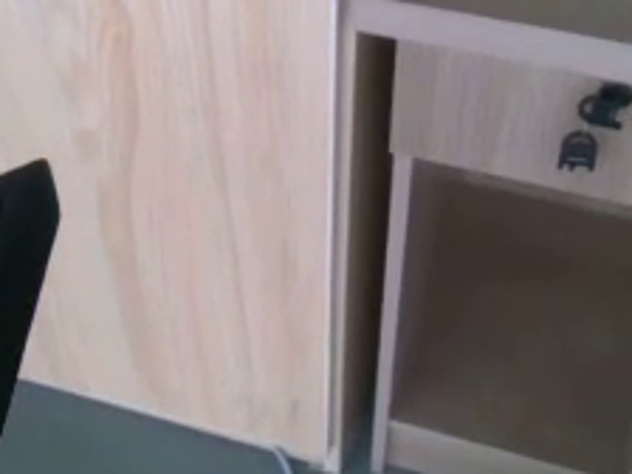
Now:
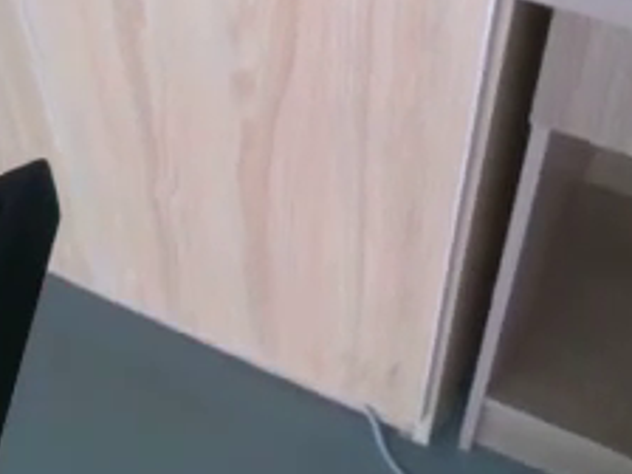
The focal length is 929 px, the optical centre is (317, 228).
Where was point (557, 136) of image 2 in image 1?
[420, 164]
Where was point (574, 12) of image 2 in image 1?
[417, 42]
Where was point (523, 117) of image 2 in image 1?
[382, 148]
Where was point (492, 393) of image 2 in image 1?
[396, 415]
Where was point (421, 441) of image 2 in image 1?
[333, 471]
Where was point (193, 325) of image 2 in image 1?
[80, 387]
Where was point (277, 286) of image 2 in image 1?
[161, 339]
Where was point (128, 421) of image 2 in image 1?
out of view
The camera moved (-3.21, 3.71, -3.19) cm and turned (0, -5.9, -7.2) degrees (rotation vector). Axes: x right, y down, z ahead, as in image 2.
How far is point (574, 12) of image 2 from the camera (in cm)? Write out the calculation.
Match in image 1: (417, 42)
Lens distortion: small
Corrected for the turn = (417, 42) rotated by (0, 5.9, 7.2) degrees = (538, 59)
Parallax in y = 59 - 12 = 47 px
Pixels from centre = 59 - 228 = -169 px
Depth = (focal length * move down - pixels from centre * move ahead) / parallax = (929 * 3.71 - (-169) * (-3.19)) / 47 = (3446.59 - 539.11) / 47 = 2907.48 / 47 = 61.9 cm
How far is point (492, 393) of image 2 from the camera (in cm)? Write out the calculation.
Match in image 1: (396, 415)
Lens distortion: small
Corrected for the turn = (396, 415) rotated by (0, 5.9, 7.2) degrees = (469, 432)
Parallax in y = 432 - 393 = 39 px
Pixels from centre = 432 - 228 = 204 px
Depth = (focal length * move down - pixels from centre * move ahead) / parallax = (929 * 3.71 - 204 * (-3.19)) / 39 = (3446.59 - (-650.76)) / 39 = 4097.35 / 39 = 105.1 cm
